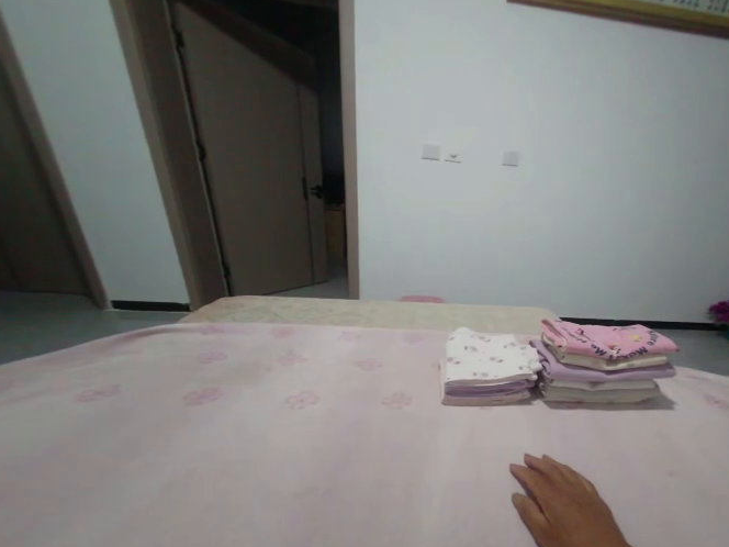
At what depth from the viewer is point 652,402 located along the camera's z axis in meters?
0.458

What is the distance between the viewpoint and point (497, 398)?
50.0 cm

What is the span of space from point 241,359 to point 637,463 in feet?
2.362

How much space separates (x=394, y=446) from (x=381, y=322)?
1.649ft

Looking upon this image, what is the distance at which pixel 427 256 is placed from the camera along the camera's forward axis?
201.5 cm

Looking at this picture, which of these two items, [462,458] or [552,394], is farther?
[552,394]

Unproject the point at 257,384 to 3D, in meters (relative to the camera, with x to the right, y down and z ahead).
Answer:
(-0.174, 0.255, 0.644)

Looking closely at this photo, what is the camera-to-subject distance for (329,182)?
9.352 ft

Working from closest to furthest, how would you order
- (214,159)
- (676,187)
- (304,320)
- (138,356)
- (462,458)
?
1. (462,458)
2. (138,356)
3. (304,320)
4. (676,187)
5. (214,159)

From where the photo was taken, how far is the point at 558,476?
0.315 meters

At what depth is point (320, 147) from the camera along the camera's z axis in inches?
105.59

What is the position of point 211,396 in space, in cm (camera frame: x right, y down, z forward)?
(-23.2, 26.4, 62.0)

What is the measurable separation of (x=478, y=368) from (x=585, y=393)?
0.195m

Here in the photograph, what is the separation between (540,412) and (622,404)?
0.162 metres

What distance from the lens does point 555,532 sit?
0.253 meters

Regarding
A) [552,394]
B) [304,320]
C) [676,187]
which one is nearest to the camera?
[552,394]

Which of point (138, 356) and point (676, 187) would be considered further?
point (676, 187)

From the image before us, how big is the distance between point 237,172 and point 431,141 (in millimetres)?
1127

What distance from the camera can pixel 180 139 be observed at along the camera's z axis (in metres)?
2.045

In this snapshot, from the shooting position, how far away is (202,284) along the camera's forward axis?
2.391 m

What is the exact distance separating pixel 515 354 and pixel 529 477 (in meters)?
0.256

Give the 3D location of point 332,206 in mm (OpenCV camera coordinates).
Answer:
(-194, -656, 2919)

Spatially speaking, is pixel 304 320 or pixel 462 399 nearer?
pixel 462 399
